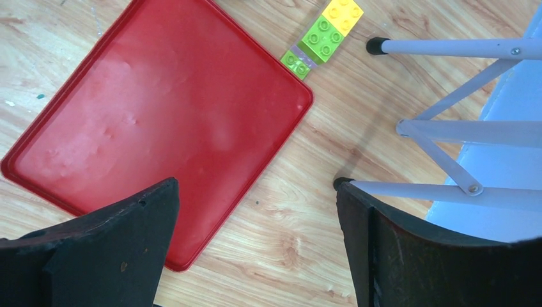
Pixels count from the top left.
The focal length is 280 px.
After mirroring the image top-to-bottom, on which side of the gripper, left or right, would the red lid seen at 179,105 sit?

left

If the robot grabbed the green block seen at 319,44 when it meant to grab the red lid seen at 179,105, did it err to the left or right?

right

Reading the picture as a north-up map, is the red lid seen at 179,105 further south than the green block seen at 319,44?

yes

